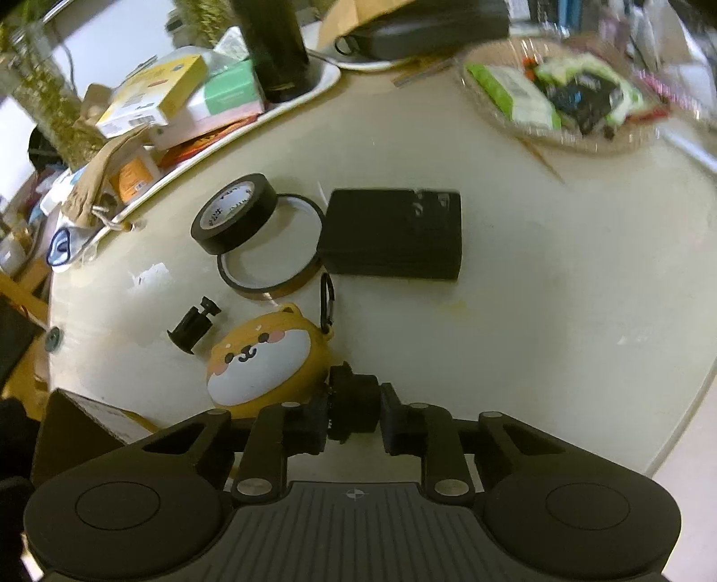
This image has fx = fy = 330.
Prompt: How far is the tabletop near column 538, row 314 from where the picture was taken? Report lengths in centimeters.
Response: About 18.4 cm.

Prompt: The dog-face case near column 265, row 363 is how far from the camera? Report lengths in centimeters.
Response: About 15.6 cm.

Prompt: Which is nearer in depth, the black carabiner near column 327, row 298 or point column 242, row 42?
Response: The black carabiner near column 327, row 298.

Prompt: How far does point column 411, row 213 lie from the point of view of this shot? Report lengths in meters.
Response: About 0.193 m.

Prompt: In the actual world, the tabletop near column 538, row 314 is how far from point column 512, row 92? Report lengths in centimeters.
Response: About 20.5 cm.

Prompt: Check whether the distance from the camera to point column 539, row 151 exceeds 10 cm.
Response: Yes.

